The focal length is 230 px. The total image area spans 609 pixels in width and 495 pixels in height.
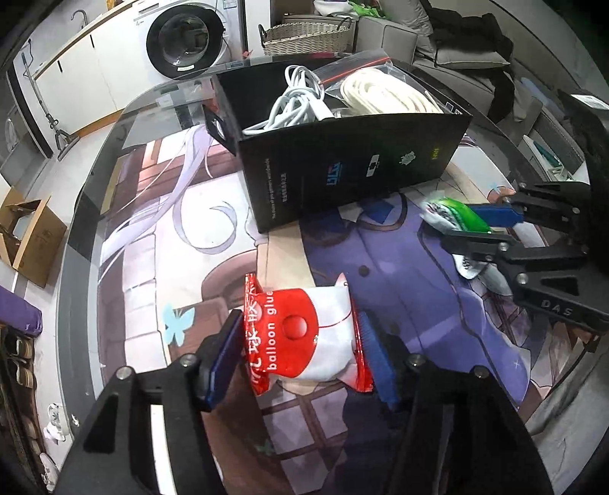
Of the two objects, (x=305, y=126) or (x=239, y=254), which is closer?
(x=305, y=126)

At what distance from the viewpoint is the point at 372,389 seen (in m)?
0.099

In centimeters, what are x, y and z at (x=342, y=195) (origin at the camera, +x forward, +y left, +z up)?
(15.2, -2.6, 3.9)

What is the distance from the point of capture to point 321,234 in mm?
153

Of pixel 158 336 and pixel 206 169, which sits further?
pixel 206 169

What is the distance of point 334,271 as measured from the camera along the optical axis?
141 mm

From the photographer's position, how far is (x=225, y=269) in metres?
0.140

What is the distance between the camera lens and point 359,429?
0.321 feet

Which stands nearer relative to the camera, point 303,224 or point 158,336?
point 158,336

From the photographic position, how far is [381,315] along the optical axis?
12.9 centimetres

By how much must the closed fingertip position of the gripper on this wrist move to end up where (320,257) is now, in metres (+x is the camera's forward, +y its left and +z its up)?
(0.015, -0.011, 0.032)

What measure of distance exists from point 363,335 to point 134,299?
14.5 cm

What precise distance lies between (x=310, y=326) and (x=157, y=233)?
5.22 inches

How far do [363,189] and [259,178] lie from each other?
0.253ft

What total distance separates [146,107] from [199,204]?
0.392 metres

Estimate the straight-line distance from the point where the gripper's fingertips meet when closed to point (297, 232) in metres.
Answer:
0.054

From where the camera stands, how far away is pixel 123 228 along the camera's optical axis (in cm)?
15.3

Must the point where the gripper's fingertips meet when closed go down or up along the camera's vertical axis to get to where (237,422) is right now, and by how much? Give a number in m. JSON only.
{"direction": "down", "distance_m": 0.056}

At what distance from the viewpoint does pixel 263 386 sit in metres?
0.096

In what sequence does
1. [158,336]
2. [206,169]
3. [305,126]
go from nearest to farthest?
[305,126] → [158,336] → [206,169]

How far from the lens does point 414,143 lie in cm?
13.0

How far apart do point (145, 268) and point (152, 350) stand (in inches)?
2.29

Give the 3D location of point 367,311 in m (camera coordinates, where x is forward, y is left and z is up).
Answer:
(0.109, -0.031, -0.028)

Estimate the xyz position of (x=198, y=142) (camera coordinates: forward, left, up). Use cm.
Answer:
(20.1, 10.6, 11.3)

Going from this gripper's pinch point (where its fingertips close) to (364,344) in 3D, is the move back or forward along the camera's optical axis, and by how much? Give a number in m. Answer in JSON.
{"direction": "back", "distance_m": 0.032}

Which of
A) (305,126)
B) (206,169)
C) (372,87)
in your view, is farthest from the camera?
(206,169)

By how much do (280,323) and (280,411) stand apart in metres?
0.052
